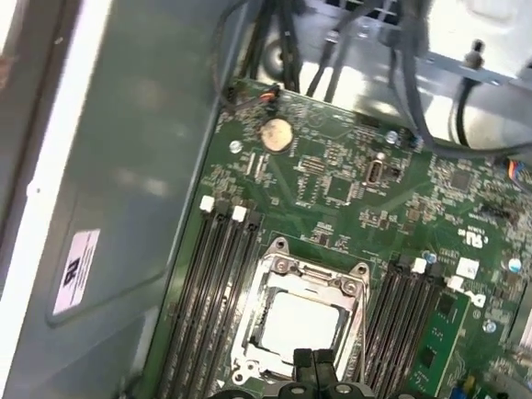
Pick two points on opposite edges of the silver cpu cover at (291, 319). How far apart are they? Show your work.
Actual size: about 7.6 cm
Edges: (245, 306), (356, 339)
Size in pixels = sqrt((356 - 245)^2 + (339 - 306)^2) = 116 px
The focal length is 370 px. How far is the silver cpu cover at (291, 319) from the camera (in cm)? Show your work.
Distance from the camera = focal length * actual size / size in pixels = 370 * 7.6 / 116 = 24.2 cm
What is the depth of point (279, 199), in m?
0.238
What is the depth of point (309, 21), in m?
0.249
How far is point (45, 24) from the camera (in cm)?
8.7
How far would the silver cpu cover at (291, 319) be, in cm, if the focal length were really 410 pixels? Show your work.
Distance from the camera = focal length * actual size / size in pixels = 410 * 7.6 / 116 = 26.9 cm
